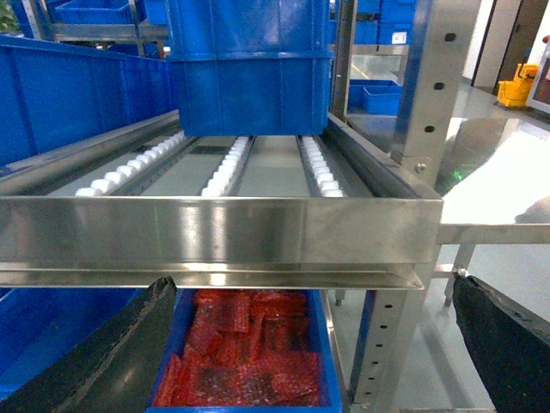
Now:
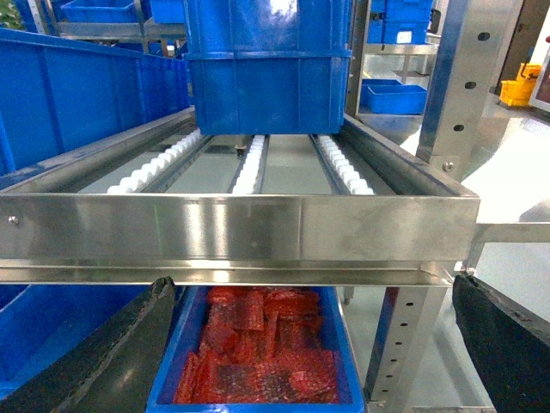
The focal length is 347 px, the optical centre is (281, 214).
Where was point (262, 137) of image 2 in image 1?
[245, 138]
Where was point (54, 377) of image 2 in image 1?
on the gripper
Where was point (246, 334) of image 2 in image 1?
[230, 336]
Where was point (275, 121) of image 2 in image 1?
[258, 123]
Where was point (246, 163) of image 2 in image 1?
[223, 164]
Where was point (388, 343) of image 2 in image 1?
[369, 345]
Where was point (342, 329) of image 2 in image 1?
[325, 332]
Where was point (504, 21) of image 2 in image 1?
[470, 22]
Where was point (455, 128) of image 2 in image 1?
[426, 129]
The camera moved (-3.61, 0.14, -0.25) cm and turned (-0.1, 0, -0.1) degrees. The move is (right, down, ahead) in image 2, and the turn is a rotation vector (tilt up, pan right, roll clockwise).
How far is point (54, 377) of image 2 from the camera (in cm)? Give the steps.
In image 1: it moves with the camera, so can't triangulate
Estimated depth ≈ 6.2 cm
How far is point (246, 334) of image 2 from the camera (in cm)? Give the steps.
In image 1: (230, 336)
Lens distortion: small
With the camera's turn undone = (230, 336) rotated by (0.1, 0, 0.1) degrees = (230, 335)
Parallax in x = 230 - 246 = -16 px
Pixels from centre = 230 - 281 = -51 px
Depth = (focal length × move right - pixels from centre × move ahead) / parallax = (347 × (-3.61) - (-51) × (-0.25)) / (-16) = (-1252.67 - 12.75) / (-16) = -1265.42 / (-16) = 79.1 cm
